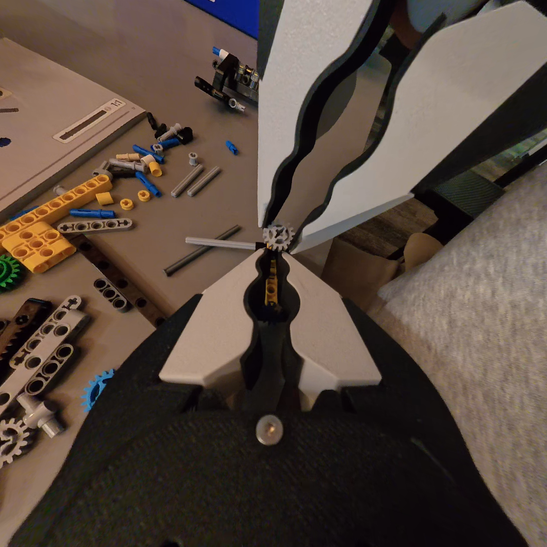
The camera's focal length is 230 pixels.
<question>Give me the range from the camera to the surface at 163,92.
(A) 0.221 meters
(B) 0.310 meters</question>
<answer>A</answer>
<question>Tell me which of the surface at 69,82 and the surface at 365,105 sits nearer to the lens.
(A) the surface at 69,82
(B) the surface at 365,105</question>
<answer>A</answer>
<question>Is the surface at 314,258 farther from the camera than the surface at 369,166, or is it the other way around?
(A) the surface at 314,258
(B) the surface at 369,166</question>
<answer>A</answer>
<question>Estimate how far from the lens the surface at 29,223 is.
(A) 0.071 meters
(B) 0.132 meters</question>
<answer>B</answer>
<question>Checking: how far is the surface at 318,339 from my camera right now?
(A) 0.308 meters
(B) 0.076 meters
(C) 0.153 meters
(D) 0.620 meters</question>
<answer>B</answer>
<question>how far is it the surface at 29,223 to the surface at 163,92
(A) 0.422 meters
(B) 0.272 meters
(C) 0.175 meters</question>
<answer>C</answer>
